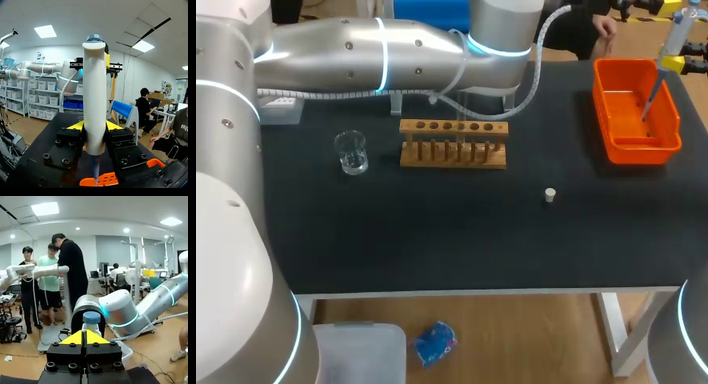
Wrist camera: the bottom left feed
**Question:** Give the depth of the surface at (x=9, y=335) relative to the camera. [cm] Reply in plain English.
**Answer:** Along the camera's viewing axis, the surface at (x=9, y=335) is 182.2 centimeters out.

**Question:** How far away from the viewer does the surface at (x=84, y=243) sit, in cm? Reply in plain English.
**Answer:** The estimated depth of the surface at (x=84, y=243) from the camera is 494.1 centimeters.

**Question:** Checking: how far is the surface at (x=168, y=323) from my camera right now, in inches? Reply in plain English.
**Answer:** Seen from the camera, the surface at (x=168, y=323) lies at a depth of 87.2 inches.

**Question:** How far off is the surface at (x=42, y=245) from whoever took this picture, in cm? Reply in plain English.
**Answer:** The z-distance from the camera to the surface at (x=42, y=245) is 432.2 centimeters.

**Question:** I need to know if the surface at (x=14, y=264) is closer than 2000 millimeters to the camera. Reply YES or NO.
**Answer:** NO

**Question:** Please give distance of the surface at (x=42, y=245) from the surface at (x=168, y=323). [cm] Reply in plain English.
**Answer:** Going straight from the surface at (x=42, y=245) to the surface at (x=168, y=323) covers 493.1 centimeters.

